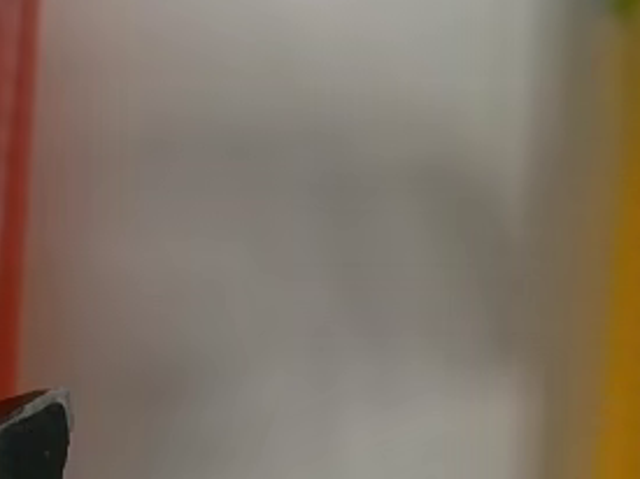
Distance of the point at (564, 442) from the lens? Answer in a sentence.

From where the picture was taken, the point at (564, 442) is about 13.1 cm away.

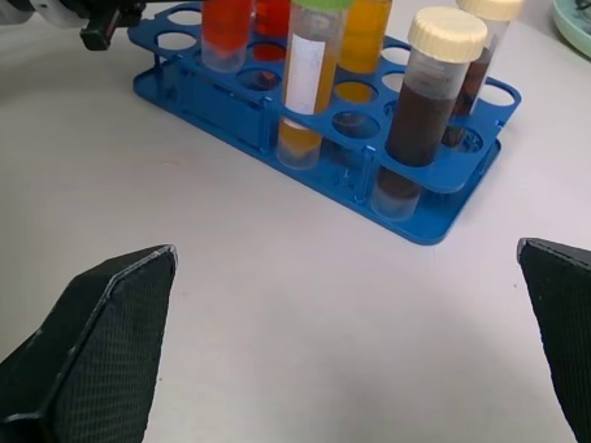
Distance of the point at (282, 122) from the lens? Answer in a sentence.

From where the picture was taken, the point at (282, 122) is about 29.6 cm away.

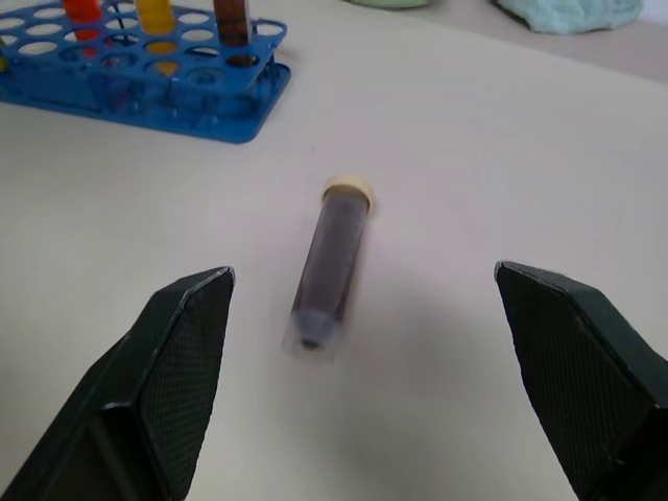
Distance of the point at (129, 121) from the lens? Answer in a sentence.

From where the picture was taken, the point at (129, 121) is about 31.8 cm away.

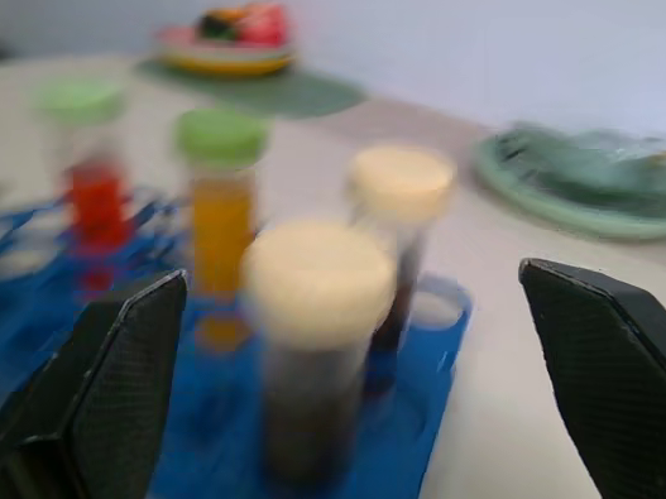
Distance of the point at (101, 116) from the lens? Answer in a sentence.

From where the picture was taken, the point at (101, 116) is about 19.4 cm away.

